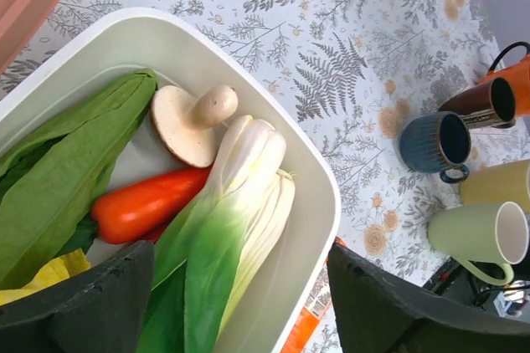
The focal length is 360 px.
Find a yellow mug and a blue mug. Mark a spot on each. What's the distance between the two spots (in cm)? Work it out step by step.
Yellow mug: at (519, 181), depth ≈ 50.2 cm
Blue mug: at (435, 137), depth ≈ 47.0 cm
Offset across the image ≈ 14.8 cm
Depth offset = 50.2 - 47.0 = 3.2 cm
Distance = √(offset across the image² + depth offset²) = √(14.8² + 3.2²) = 15.1 cm
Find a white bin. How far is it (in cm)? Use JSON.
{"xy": [139, 37], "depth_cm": 29.5}
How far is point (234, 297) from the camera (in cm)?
34.7
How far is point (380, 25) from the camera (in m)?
0.53
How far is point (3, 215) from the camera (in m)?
0.23
